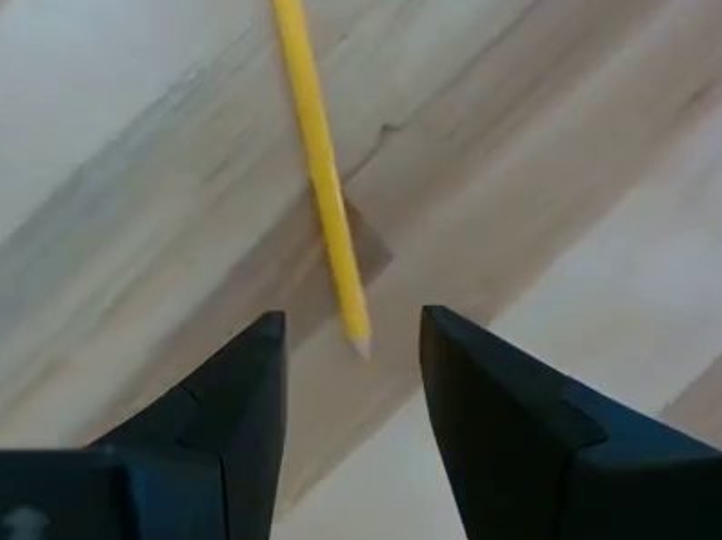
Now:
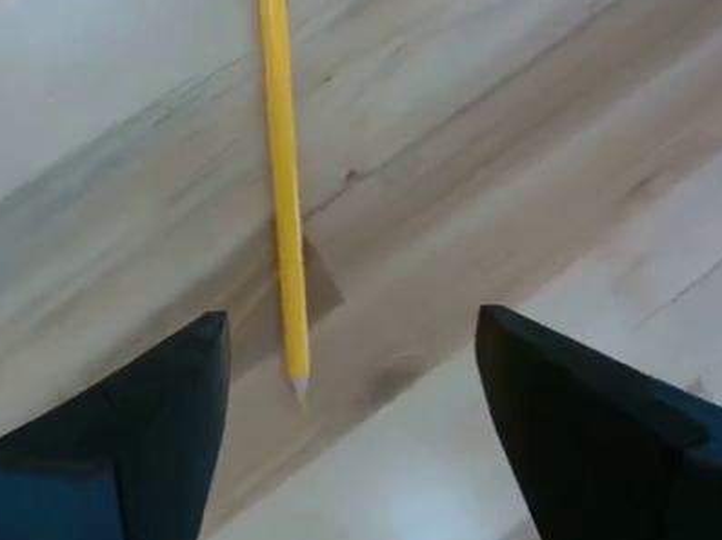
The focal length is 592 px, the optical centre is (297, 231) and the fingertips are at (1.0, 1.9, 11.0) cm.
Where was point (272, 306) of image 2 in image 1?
[323, 273]
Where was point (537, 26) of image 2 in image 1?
out of view
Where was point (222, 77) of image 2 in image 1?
[239, 48]
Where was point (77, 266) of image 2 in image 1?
[127, 255]
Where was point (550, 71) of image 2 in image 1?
out of view
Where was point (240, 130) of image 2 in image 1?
[266, 98]
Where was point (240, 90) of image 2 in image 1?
[259, 58]
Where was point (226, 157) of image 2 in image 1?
[256, 128]
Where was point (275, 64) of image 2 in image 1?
[290, 27]
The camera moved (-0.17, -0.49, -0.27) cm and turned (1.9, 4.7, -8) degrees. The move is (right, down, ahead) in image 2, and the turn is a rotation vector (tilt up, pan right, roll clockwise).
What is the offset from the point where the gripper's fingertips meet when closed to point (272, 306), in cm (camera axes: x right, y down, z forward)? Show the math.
Same point in image 1: (323, 273)
Lens distortion: small, but there's too little parallax to triangulate reliably
Depth by eye ≈ 19.2 cm
Right of the camera = (x - centre x) * depth / focal length = (272 - 297) * 19.2 / 592 = -0.8 cm
Down from the camera = (y - centre y) * depth / focal length = (306 - 231) * 19.2 / 592 = 2.4 cm
Offset = (right, down, depth) - fingertips = (-0.8, 2.4, 19.2) - (1.0, 1.9, 11.0) = (-1.8, 0.5, 8.2) cm
Would closing now pinch that exact spot? no
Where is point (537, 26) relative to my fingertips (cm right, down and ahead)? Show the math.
Same point in image 1: out of view, so can't triangulate
Depth by eye ≈ 19.8 cm
Right of the camera = (x - centre x) * depth / focal length = (537 - 297) * 19.8 / 592 = 8.0 cm
Down from the camera = (y - centre y) * depth / focal length = (26 - 231) * 19.8 / 592 = -6.9 cm
Offset = (right, down, depth) - fingertips = (8.0, -6.9, 19.8) - (1.0, 1.9, 11.0) = (7.0, -8.8, 8.8) cm
Would closing now pinch that exact spot? no
